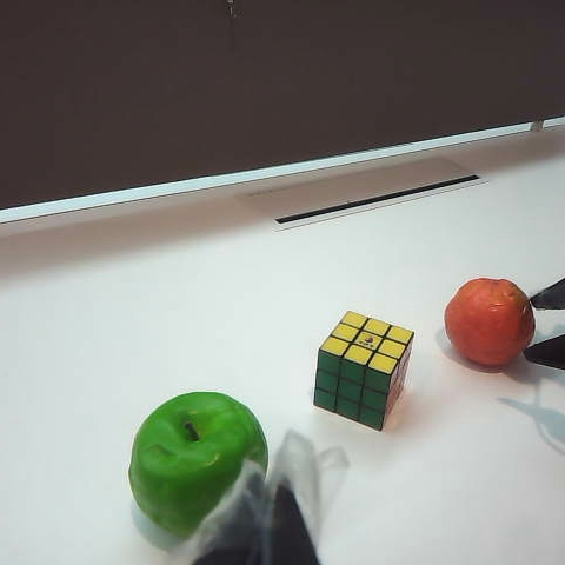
If the arm must stay on the far side of the fruit at pixel column 489, row 314 from the cube at pixel column 363, row 358, which side of the fruit at pixel column 489, row 314 should it be on, right or left?
right
If this photo were flipped left to right, would the cube at pixel column 363, row 358 appear to the left or right of the fruit at pixel column 489, row 314?
right
